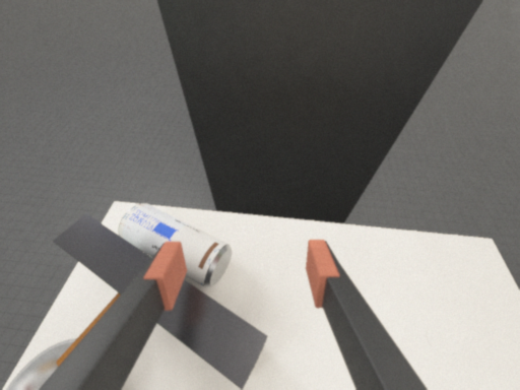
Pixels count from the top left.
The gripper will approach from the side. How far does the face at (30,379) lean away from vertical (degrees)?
35
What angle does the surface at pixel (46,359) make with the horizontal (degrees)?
58
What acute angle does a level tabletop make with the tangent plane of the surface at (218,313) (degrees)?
0
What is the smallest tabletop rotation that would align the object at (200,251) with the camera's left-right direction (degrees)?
27
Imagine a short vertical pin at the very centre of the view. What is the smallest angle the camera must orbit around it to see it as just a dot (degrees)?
36
